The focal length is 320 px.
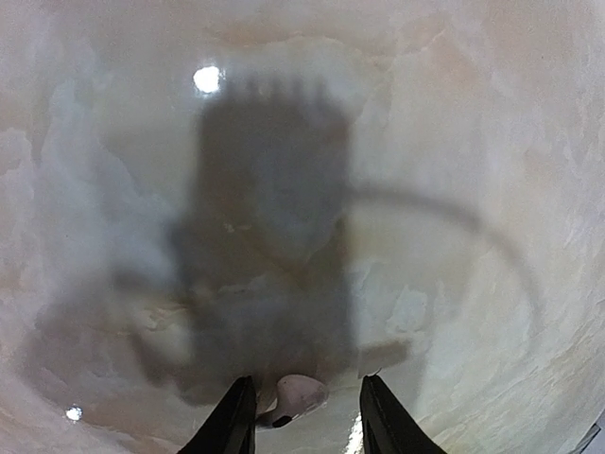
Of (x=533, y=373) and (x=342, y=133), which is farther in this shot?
(x=533, y=373)

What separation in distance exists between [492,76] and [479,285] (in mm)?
70

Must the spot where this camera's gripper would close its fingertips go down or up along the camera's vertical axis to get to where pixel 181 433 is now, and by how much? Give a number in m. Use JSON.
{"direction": "down", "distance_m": 0.024}

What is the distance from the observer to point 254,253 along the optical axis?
81mm

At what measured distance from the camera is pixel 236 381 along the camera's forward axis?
0.284 ft

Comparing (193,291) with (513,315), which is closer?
(193,291)

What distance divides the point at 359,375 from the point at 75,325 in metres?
0.093

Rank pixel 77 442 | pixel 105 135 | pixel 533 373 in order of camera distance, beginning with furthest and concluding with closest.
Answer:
pixel 533 373 > pixel 77 442 > pixel 105 135

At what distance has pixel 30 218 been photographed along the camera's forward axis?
0.214 feet

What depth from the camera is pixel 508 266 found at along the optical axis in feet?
0.333

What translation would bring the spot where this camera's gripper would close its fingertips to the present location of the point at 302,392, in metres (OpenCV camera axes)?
(-0.002, 0.001, 0.001)

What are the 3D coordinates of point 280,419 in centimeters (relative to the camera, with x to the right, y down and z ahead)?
(-0.8, 6.5, 9.6)

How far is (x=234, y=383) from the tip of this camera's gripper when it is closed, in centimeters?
2.4

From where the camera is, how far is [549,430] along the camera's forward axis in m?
0.180

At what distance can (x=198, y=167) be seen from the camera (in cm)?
7.2

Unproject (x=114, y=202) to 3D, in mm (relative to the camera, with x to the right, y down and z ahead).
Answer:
(-46, -6, 70)

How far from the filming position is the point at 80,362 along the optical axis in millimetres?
80

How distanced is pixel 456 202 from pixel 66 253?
111mm

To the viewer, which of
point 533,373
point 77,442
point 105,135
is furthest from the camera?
point 533,373

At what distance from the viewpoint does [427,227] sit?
3.50 inches

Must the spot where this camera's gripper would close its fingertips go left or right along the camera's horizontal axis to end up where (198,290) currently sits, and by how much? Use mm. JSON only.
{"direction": "left", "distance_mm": 29}

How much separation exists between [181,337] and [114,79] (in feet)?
0.230

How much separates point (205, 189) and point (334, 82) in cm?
4.0

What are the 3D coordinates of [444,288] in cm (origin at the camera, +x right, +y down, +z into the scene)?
(4.6, 2.1, 9.7)

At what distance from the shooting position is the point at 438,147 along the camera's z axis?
0.270 ft

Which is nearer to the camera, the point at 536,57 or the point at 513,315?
the point at 536,57

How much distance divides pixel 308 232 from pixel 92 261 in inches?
2.30
